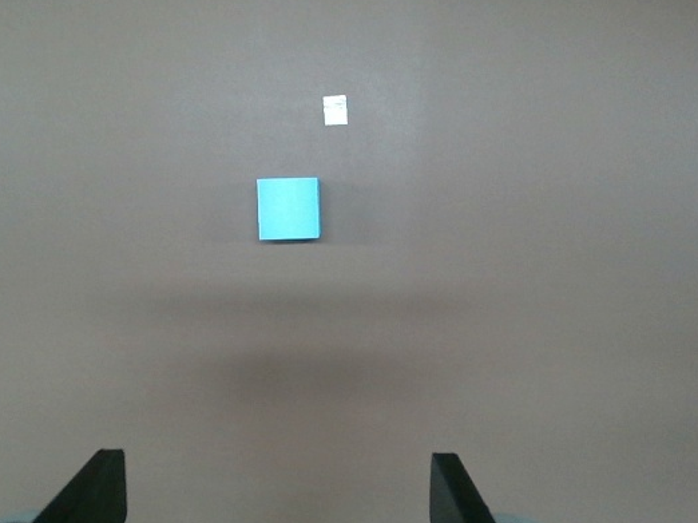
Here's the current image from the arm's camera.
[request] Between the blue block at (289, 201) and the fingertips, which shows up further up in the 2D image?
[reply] the blue block at (289, 201)
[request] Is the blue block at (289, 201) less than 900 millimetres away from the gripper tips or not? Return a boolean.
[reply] true
